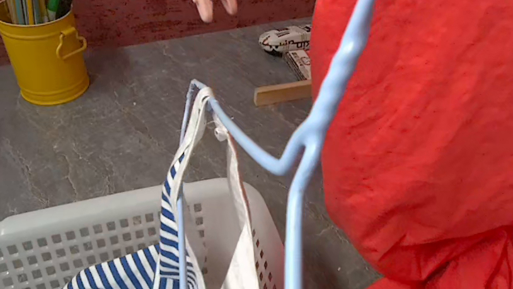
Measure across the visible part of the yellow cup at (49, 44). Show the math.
Physical size ≈ 9.3 cm
Opposite edges: (10, 60), (79, 34)
Size in the image = sqrt((79 - 10)^2 + (60 - 34)^2) = 74 px
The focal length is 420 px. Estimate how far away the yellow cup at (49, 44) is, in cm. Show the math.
Depth = focal length * physical size / size in the image = 420 * 9.3 / 74 = 52.8 cm
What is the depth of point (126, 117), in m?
0.596
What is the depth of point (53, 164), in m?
0.522
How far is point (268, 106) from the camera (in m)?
0.646
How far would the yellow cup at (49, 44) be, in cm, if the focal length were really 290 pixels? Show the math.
Depth = focal length * physical size / size in the image = 290 * 9.3 / 74 = 36.4 cm
